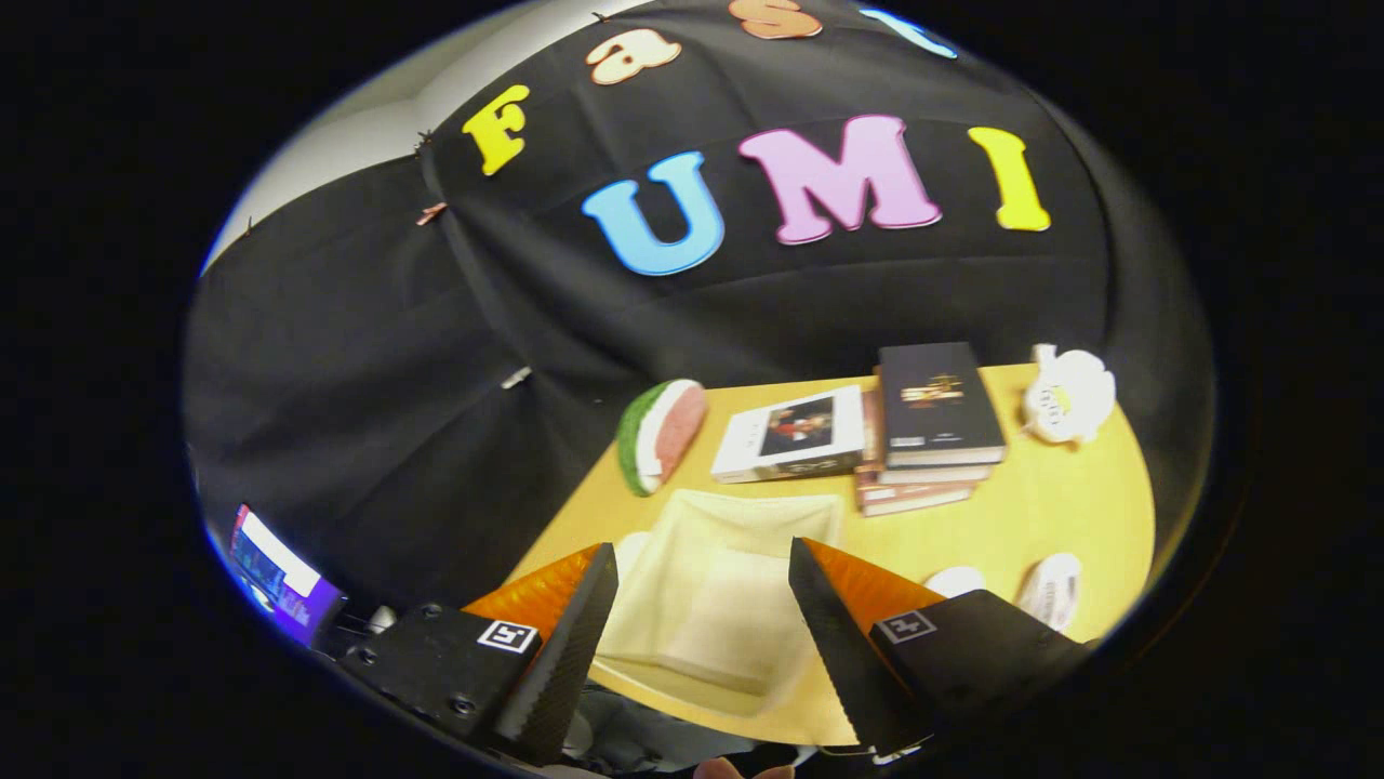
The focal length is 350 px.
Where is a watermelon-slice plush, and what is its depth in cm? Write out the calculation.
Pixel: (661, 423)
Edge pixels: (624, 414), (686, 449)
Size in the image = sqrt((686 - 624)^2 + (449 - 414)^2) = 71 px
Physical size ≈ 14.3 cm
Distance = focal length * physical size / size in the image = 350 * 14.3 / 71 = 70.5 cm
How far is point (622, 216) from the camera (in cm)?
69.6
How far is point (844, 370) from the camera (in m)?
0.806
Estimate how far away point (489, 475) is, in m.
0.890
